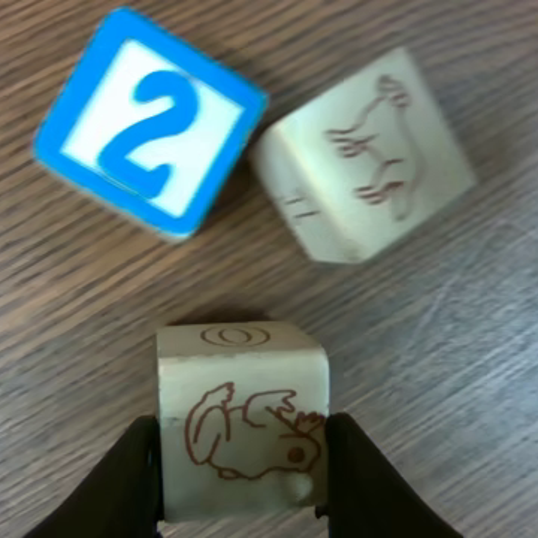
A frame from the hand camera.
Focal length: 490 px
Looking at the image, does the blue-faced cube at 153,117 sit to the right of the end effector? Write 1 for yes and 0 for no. 0
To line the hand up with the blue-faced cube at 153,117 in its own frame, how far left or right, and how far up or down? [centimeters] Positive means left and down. [1.5, -6.0]
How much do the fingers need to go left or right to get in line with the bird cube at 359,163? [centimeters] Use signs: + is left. -2.1
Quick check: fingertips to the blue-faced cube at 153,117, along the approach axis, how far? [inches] 0.5
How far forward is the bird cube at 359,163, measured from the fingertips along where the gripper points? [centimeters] 1.7
